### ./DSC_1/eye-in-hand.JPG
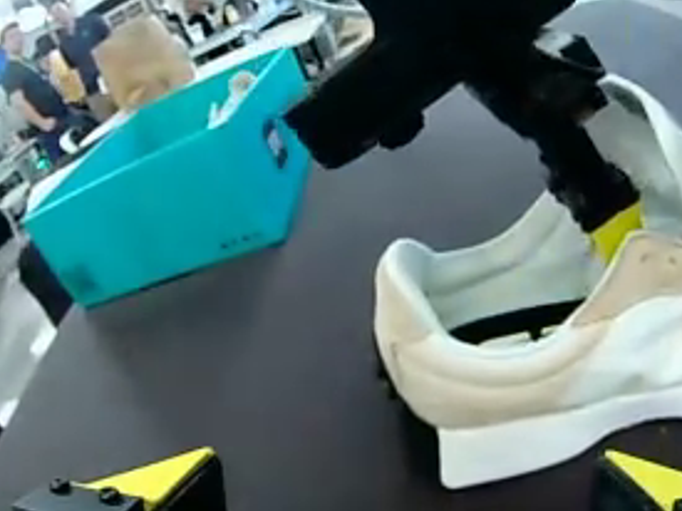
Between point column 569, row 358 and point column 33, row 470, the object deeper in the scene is point column 33, row 470.
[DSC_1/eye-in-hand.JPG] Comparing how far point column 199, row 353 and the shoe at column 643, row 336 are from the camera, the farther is point column 199, row 353.
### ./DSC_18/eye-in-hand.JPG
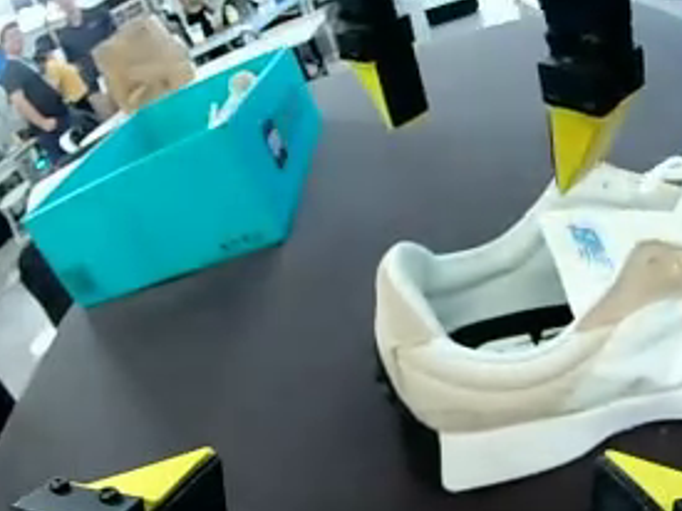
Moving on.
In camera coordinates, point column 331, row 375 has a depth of thirty-six centimetres.
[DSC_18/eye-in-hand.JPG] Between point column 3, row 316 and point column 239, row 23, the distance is two hundred seventy-six centimetres.
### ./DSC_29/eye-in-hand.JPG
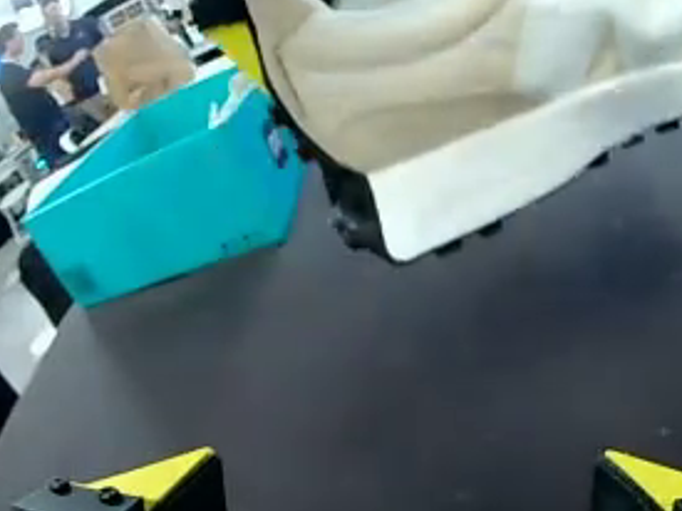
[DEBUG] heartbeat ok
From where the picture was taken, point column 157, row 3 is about four hundred eighty-one centimetres away.
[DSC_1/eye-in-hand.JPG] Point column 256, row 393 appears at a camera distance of thirty-seven centimetres.
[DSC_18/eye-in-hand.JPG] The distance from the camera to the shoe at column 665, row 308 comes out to eighteen centimetres.
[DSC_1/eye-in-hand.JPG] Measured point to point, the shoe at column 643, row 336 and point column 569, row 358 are three centimetres apart.
